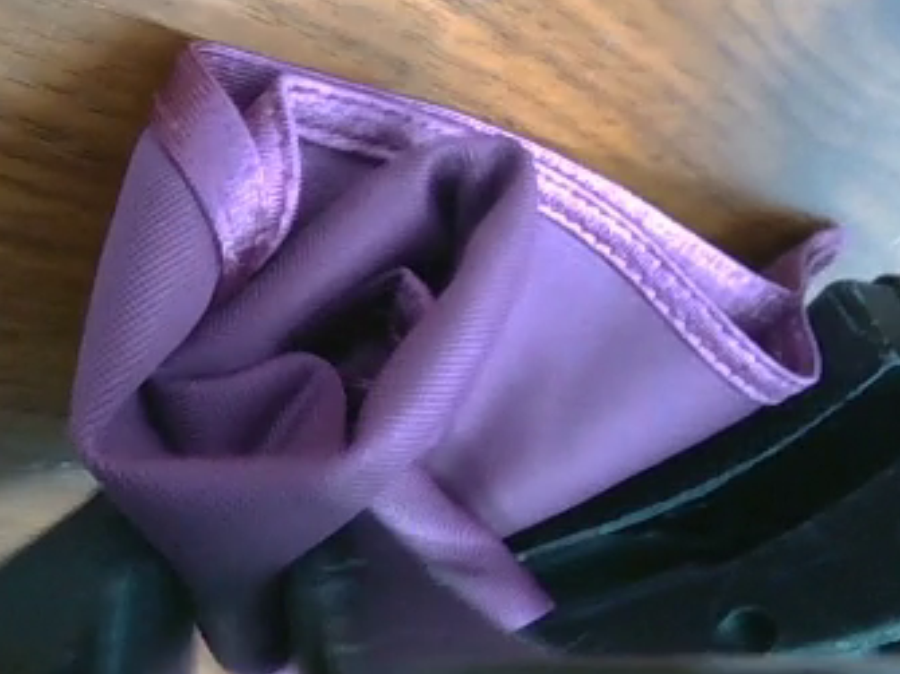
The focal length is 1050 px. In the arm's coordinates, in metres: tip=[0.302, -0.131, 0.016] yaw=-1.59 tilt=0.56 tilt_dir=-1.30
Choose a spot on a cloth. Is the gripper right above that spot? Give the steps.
Cloth: at (369, 302)
Going straight down, the gripper lands at: (222, 403)
Offset right in the image ≈ 0.012 m
Offset up in the image ≈ 0.027 m
Image right, in the arm's axes = (cos(yaw), sin(yaw)) = (cos(-1.59), sin(-1.59)) = (-0.019, -1.000)
Image up, in the arm's axes = (-sin(yaw), cos(yaw)) = (1.000, -0.019)
Move = offset right * image right + offset up * image up = 0.012 * (-0.019, -1.000) + 0.027 * (1.000, -0.019) = (0.027, -0.013) m
Target = tip + move = (0.302, -0.131) + (0.027, -0.013) = (0.329, -0.144) m
Distance to move = sqrt(0.027^2 + (-0.013)^2) = 0.030 m
Lined up (within 0.02 m)? 0.030 >= 0.02, so no
